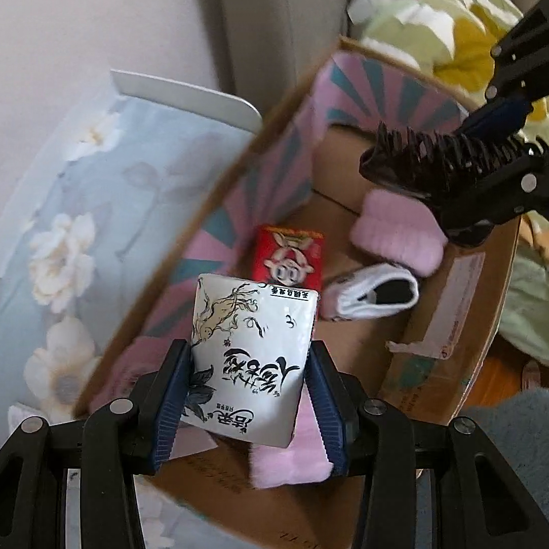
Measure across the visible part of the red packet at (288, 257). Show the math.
Real size ≈ 5.2 cm
Edge pixels: (252, 253), (322, 262)
Size in pixels = √((322 − 252)² + (262 − 253)²) = 71 px
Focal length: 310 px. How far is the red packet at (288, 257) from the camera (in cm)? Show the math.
Depth = focal length × real size ÷ size in pixels = 310 × 5.2 ÷ 71 = 22.7 cm
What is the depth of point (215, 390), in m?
0.113
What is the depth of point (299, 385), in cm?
10.8
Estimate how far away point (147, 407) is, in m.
0.078
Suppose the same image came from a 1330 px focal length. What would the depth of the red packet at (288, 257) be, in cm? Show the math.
Depth = focal length × real size ÷ size in pixels = 1330 × 5.2 ÷ 71 = 97.4 cm
